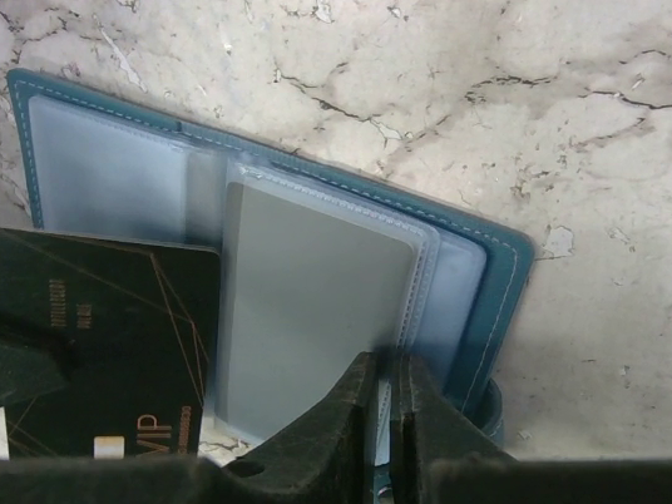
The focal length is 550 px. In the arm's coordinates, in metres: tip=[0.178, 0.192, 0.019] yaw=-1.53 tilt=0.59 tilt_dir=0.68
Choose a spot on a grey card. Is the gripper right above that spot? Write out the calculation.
Grey card: pixel (319, 273)
Where the gripper would land: (403, 347)
Offset right in the picture ≈ -0.021 m
Offset up in the picture ≈ 0.023 m
Picture right, in the arm's axes = (cos(yaw), sin(yaw)) = (cos(-1.53), sin(-1.53)) = (0.041, -0.999)
Picture up, in the arm's axes = (-sin(yaw), cos(yaw)) = (0.999, 0.041)
Move = offset right * picture right + offset up * picture up = -0.021 * (0.041, -0.999) + 0.023 * (0.999, 0.041) = (0.022, 0.022) m
Goal = tip + move = (0.178, 0.192) + (0.022, 0.022) = (0.200, 0.214) m
Distance to move = sqrt(0.022^2 + 0.022^2) = 0.031 m
Lined up (within 0.02 m)? 0.031 >= 0.02, so no
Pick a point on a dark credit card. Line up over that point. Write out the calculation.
Dark credit card: pixel (123, 294)
Where the gripper would land: (403, 347)
Offset right in the picture ≈ -0.071 m
Offset up in the picture ≈ 0.018 m
Picture right, in the arm's axes = (cos(yaw), sin(yaw)) = (cos(-1.53), sin(-1.53)) = (0.041, -0.999)
Picture up, in the arm's axes = (-sin(yaw), cos(yaw)) = (0.999, 0.041)
Move = offset right * picture right + offset up * picture up = -0.071 * (0.041, -0.999) + 0.018 * (0.999, 0.041) = (0.015, 0.072) m
Goal = tip + move = (0.178, 0.192) + (0.015, 0.072) = (0.193, 0.264) m
Distance to move = sqrt(0.015^2 + 0.072^2) = 0.074 m
Lined up before the move (within 0.02 m)? 0.074 >= 0.02, so no
